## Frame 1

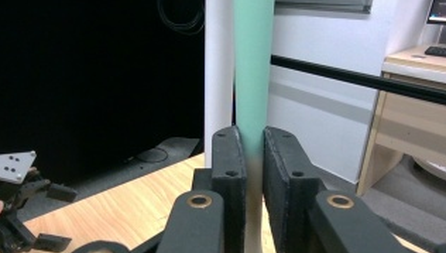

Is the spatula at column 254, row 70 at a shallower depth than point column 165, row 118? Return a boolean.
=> True
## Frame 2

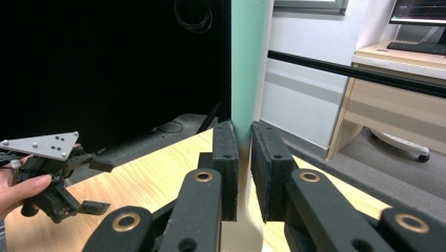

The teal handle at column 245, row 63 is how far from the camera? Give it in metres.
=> 0.09 meters
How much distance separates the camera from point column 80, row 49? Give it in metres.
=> 1.15 meters
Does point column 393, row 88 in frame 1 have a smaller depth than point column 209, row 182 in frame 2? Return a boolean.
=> False
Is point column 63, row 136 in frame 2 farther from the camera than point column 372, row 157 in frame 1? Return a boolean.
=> False
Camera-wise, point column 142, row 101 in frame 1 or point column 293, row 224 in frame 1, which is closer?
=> Point column 293, row 224 in frame 1
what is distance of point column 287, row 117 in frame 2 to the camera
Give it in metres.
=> 1.74 meters
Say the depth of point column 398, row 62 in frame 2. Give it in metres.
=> 1.12 meters
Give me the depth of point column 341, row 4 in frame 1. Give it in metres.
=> 1.41 meters
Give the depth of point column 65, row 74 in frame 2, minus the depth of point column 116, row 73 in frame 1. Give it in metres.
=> -0.33 meters
